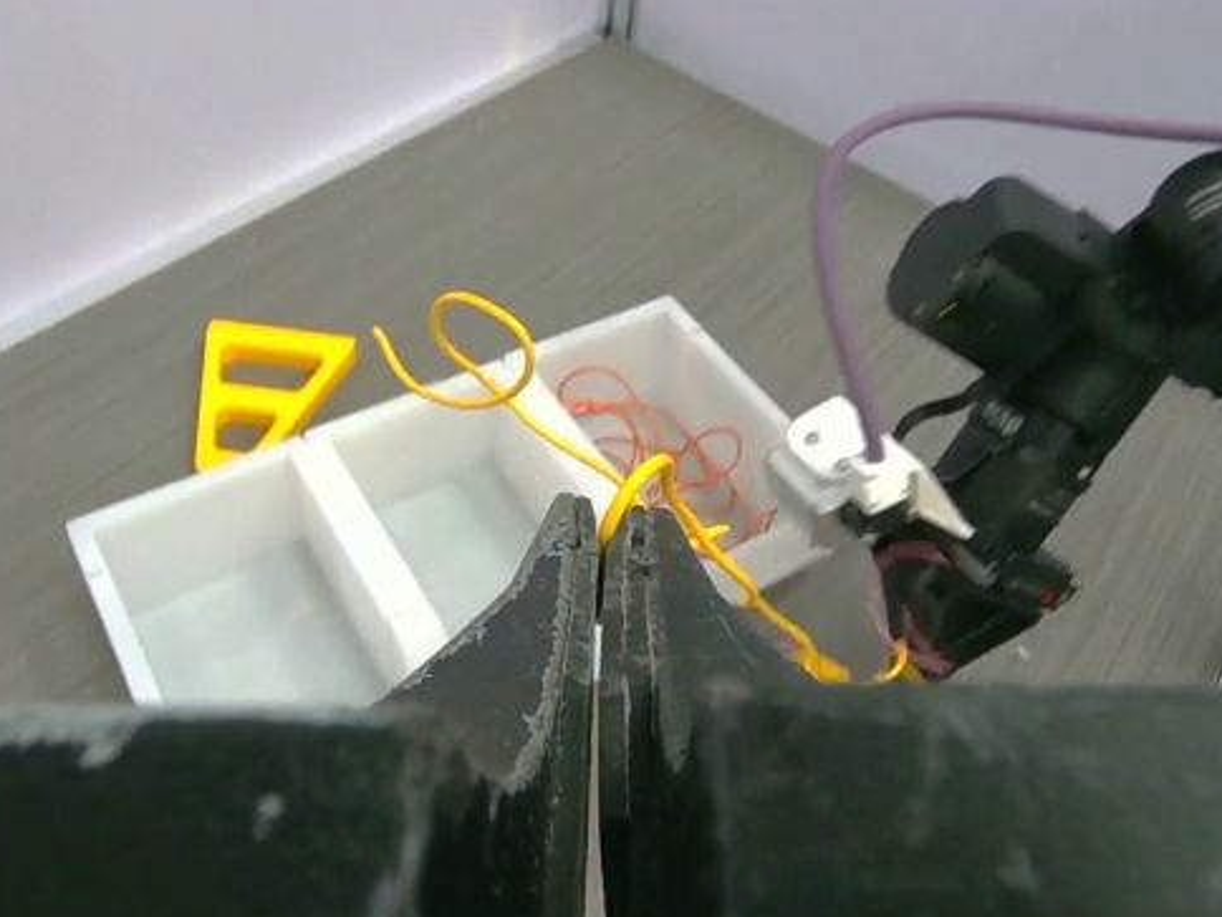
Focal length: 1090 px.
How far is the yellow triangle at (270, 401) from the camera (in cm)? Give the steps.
True size ≈ 7.3 cm
Endpoints: (201, 393), (319, 408)
Apparent size = √((319 − 201)² + (408 − 393)²) = 119 px
Depth = focal length × true size / apparent size = 1090 × 7.3 / 119 = 66.9 cm
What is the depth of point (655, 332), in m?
0.683
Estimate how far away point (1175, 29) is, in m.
0.779
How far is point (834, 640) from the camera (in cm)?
61.9
